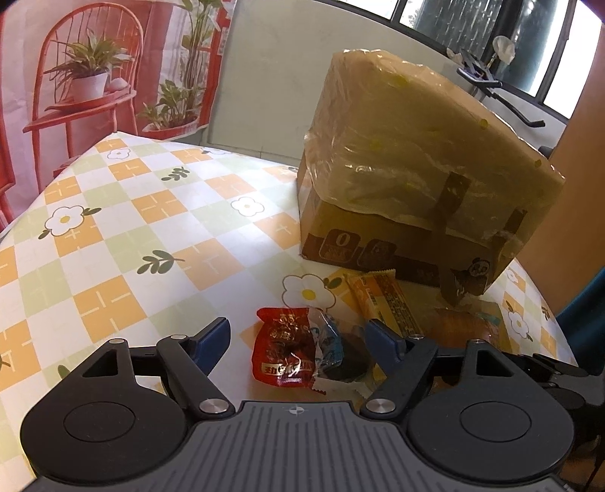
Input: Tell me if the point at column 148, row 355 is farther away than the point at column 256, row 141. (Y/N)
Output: N
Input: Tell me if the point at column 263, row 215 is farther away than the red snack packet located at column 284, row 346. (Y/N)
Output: Y
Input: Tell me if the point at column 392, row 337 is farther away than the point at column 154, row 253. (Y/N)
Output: N
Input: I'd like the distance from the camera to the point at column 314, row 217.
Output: 277 millimetres
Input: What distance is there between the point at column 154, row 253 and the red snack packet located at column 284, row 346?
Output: 158 millimetres
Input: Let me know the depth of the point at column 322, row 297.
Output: 282 millimetres
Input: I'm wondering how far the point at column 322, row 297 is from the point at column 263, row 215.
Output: 135 millimetres
